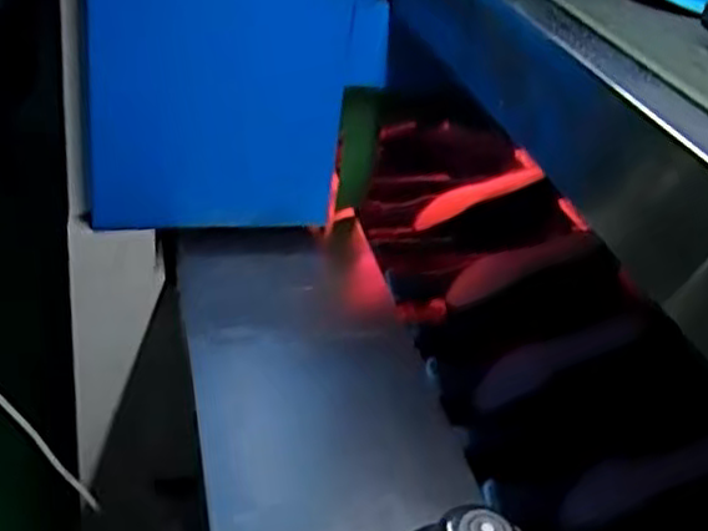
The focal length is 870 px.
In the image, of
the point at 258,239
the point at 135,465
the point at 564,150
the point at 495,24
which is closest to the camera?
the point at 495,24

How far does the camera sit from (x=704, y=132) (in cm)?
47.3

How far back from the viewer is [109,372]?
1145mm

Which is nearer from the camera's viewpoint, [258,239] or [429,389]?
[429,389]

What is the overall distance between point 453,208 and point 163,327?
0.422m

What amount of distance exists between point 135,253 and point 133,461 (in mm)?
348

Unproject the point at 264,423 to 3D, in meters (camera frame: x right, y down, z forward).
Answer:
(-0.081, 0.145, 0.829)

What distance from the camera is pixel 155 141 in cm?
144.9

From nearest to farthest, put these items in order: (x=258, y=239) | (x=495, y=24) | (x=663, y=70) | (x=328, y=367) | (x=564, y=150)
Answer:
(x=663, y=70), (x=495, y=24), (x=564, y=150), (x=328, y=367), (x=258, y=239)

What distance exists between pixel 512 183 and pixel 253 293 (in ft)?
1.421

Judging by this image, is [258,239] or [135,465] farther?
[135,465]

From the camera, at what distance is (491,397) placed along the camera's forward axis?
0.949m

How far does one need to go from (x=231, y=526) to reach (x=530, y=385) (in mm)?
368

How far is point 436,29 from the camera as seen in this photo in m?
0.793

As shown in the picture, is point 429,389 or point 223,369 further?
point 429,389

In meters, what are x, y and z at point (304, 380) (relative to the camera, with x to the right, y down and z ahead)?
(-0.048, 0.114, 0.887)

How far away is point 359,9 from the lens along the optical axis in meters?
0.911

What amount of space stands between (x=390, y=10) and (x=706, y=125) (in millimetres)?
483

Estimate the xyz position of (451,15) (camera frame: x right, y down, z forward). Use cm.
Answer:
(8.8, -22.6, 76.7)

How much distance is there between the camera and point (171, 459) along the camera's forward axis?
1.195 metres

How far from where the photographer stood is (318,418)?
2.822ft

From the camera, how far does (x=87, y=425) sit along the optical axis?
1.196 meters

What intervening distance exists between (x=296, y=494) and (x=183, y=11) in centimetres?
70.7
